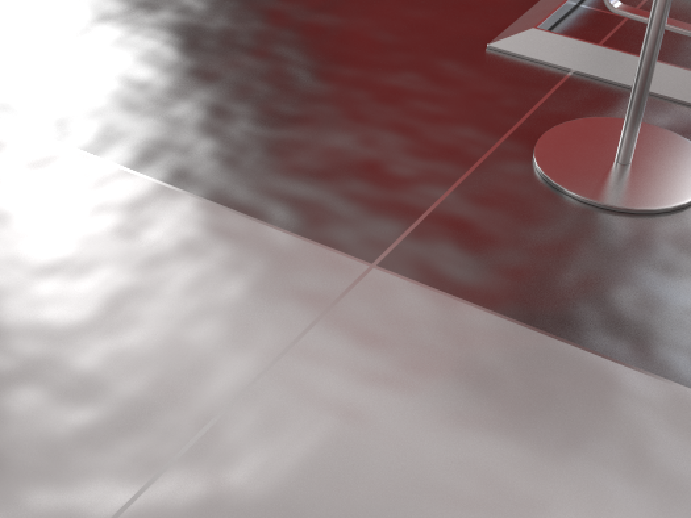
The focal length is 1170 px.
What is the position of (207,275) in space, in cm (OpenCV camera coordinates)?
(-29, 3, 245)

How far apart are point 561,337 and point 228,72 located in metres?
1.30

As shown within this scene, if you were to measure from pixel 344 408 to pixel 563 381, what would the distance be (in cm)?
43

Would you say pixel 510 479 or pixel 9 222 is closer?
pixel 510 479

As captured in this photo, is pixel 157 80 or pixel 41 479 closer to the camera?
pixel 41 479

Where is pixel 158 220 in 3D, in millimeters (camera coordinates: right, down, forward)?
(-420, -87, 2610)

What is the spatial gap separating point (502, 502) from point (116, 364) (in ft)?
2.53

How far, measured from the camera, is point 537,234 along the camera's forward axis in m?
2.64

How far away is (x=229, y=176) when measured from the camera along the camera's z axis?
9.08 feet

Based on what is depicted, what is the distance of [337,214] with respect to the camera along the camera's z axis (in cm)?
266

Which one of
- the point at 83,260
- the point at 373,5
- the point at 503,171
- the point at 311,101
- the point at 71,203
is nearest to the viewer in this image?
the point at 83,260

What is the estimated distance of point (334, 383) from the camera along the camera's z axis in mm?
2204

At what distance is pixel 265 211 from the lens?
2.66 metres

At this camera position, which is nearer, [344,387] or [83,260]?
[344,387]

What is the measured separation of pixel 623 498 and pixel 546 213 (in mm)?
866

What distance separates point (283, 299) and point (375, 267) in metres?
0.23

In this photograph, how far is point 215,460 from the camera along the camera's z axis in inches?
79.5

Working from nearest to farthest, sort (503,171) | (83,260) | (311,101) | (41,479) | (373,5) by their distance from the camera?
(41,479) < (83,260) < (503,171) < (311,101) < (373,5)

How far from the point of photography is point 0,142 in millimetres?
2844

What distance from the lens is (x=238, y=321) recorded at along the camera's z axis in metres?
2.34

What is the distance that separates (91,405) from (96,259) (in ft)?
1.50

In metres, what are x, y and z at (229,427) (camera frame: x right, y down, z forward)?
(-0.21, 0.31, 2.09)

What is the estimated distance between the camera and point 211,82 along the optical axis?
124 inches
